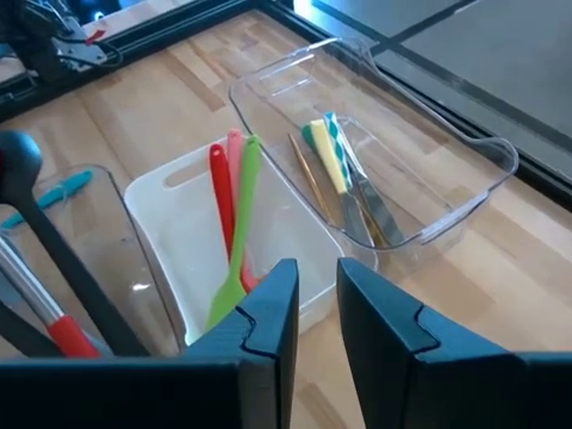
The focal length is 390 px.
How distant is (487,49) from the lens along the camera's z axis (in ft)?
6.47

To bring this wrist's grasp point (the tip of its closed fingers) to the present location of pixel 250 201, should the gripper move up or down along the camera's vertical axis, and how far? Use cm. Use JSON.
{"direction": "up", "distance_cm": 2.9}

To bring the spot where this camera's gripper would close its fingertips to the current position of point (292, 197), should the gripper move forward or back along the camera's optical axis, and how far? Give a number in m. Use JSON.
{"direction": "forward", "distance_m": 0.237}

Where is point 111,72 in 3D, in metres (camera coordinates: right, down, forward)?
(-0.287, -0.234, 0.633)

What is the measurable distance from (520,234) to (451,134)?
0.501 ft

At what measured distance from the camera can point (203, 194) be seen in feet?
1.37

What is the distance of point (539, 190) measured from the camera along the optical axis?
42.0cm

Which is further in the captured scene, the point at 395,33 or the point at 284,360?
the point at 395,33

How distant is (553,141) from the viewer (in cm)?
157.3

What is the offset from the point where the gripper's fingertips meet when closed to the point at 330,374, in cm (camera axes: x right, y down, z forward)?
(2.7, 12.1, 22.6)

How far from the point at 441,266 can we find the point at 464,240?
41 mm

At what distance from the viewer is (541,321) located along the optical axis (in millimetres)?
343

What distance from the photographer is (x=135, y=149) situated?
1.715 ft

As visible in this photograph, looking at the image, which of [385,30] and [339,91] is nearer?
[339,91]

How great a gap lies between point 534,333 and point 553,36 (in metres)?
2.27

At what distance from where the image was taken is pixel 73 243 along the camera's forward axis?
1.448ft

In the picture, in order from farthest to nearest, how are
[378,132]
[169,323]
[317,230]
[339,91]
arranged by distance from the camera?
[339,91], [378,132], [169,323], [317,230]

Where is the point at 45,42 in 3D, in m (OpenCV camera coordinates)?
(-0.347, -0.249, 0.554)

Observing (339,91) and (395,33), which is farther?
(395,33)

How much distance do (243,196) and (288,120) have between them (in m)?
0.19

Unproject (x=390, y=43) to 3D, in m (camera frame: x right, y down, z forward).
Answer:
(0.565, -0.926, 2.083)

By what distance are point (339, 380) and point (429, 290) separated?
0.12 meters

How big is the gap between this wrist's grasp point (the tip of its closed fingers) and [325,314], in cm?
26.4

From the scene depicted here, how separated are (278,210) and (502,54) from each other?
2.09m

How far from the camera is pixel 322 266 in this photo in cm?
38.1

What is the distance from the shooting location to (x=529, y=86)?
1780 millimetres

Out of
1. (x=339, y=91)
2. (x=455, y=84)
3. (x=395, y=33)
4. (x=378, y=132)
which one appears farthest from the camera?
(x=395, y=33)
